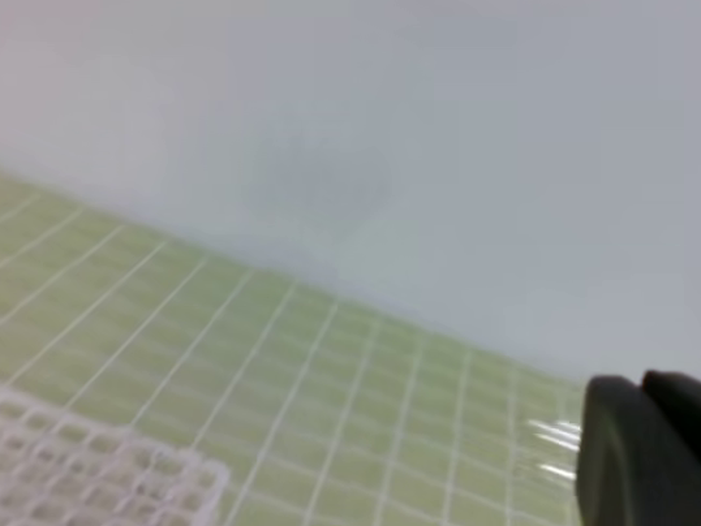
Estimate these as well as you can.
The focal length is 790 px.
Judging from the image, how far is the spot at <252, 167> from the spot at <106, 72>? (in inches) 6.6 in.
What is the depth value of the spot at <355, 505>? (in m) 0.556 m.
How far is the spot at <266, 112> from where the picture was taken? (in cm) 74.8 cm.
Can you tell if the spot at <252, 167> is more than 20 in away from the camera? Yep.
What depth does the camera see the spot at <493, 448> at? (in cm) 66.1 cm.
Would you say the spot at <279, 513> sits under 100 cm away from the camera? Yep.
